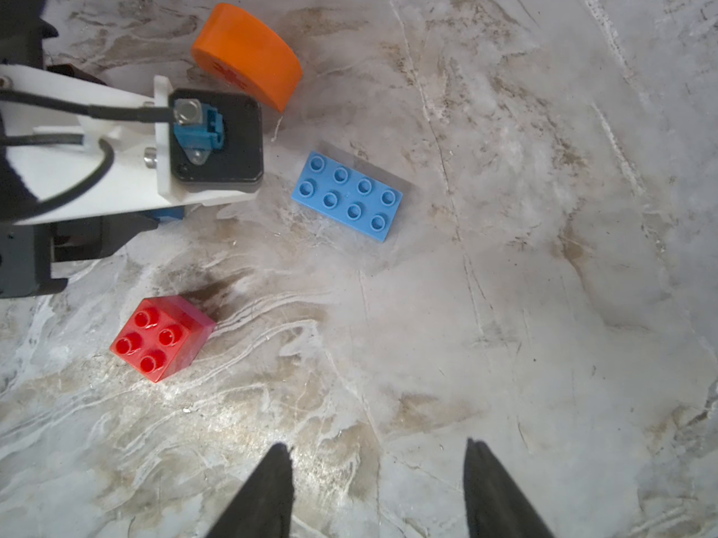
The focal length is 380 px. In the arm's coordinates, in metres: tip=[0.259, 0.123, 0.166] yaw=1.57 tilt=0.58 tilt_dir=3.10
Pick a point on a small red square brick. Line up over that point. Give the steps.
Small red square brick: pixel (166, 331)
Spot straight below the gripper: (375, 358)
Error right in the image ≈ -0.116 m
Error up in the image ≈ 0.019 m
Image right, in the arm's axes = (cos(yaw), sin(yaw)) = (cos(1.57), sin(1.57)) = (0.001, 1.000)
Image up, in the arm's axes = (-sin(yaw), cos(yaw)) = (-1.000, 0.001)
Move = error right · image right + error up · image up = -0.116 · (0.001, 1.000) + 0.019 · (-1.000, 0.001) = (-0.019, -0.116) m
Goal = tip + move = (0.259, 0.123) + (-0.019, -0.116) = (0.240, 0.007) m
Length of the move = √((-0.019)² + (-0.116)²) = 0.118 m
Already lined up (within 0.02 m)? 0.118 ≥ 0.02, so no
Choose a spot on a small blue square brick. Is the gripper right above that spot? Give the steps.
Small blue square brick: pixel (357, 200)
Spot straight below the gripper: (375, 358)
Error right in the image ≈ -0.013 m
Error up in the image ≈ 0.093 m
Image right, in the arm's axes = (cos(yaw), sin(yaw)) = (cos(1.57), sin(1.57)) = (0.001, 1.000)
Image up, in the arm's axes = (-sin(yaw), cos(yaw)) = (-1.000, 0.001)
Move = error right · image right + error up · image up = -0.013 · (0.001, 1.000) + 0.093 · (-1.000, 0.001) = (-0.093, -0.013) m
Goal = tip + move = (0.259, 0.123) + (-0.093, -0.013) = (0.166, 0.110) m
Length of the move = √((-0.093)² + (-0.013)²) = 0.094 m
Lined up (within 0.02 m)? 0.094 ≥ 0.02, so no
